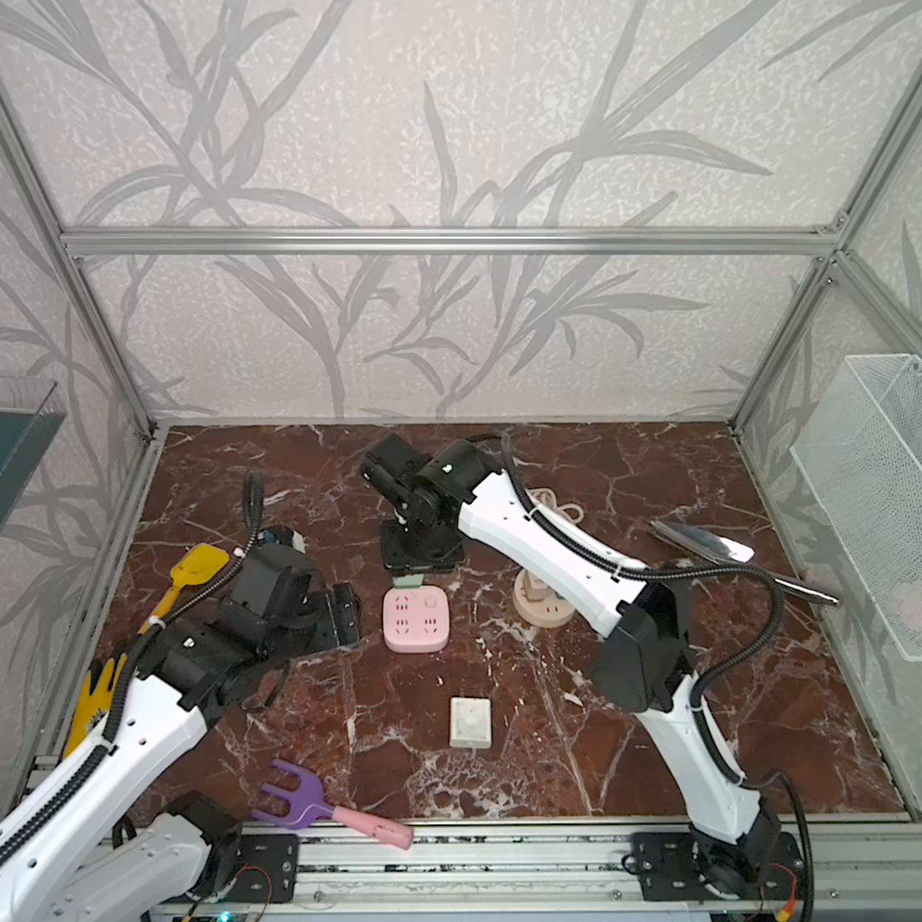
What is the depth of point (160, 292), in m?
1.057
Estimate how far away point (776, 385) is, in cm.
116.8
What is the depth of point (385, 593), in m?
0.971
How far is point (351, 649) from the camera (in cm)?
93.8
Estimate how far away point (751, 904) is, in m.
0.741
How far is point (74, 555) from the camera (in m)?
1.043
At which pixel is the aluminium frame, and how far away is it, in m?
(852, 864), 0.769 m
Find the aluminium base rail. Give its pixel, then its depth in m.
(856, 870), 0.767 m
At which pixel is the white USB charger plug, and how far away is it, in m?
(469, 720), 0.844 m
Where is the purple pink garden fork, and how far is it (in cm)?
(307, 808), 78.0 cm
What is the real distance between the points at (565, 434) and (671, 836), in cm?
70.3
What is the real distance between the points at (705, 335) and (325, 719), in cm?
92.5
